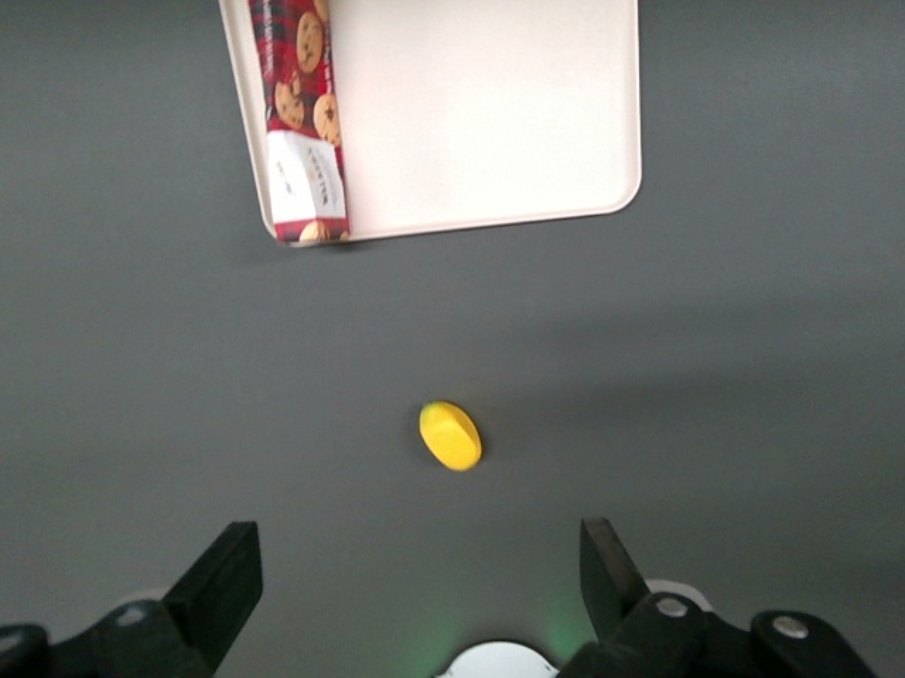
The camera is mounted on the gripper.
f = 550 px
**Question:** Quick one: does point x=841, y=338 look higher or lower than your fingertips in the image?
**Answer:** Higher

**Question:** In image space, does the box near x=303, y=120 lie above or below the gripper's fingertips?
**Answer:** Above

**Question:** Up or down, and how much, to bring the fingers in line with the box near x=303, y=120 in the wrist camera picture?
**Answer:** 196 millimetres up

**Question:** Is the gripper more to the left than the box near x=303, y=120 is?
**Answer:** No

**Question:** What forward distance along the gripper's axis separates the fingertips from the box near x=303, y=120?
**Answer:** 358 millimetres

